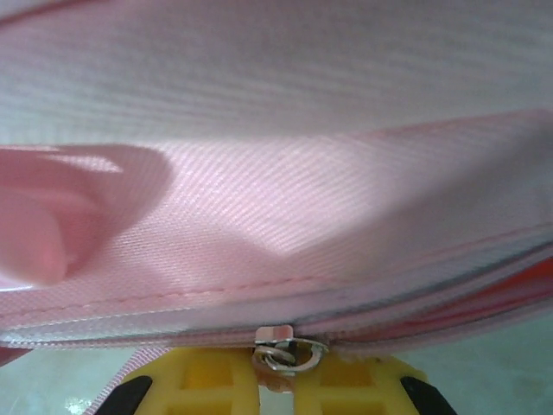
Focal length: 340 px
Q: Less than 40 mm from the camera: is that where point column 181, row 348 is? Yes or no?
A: No
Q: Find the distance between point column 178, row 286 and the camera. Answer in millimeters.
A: 70
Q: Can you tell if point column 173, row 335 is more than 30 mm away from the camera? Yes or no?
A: Yes
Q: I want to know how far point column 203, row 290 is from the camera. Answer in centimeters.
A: 6.9
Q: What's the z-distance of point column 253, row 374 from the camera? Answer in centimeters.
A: 6.7
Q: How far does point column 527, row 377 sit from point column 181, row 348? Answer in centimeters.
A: 11.0
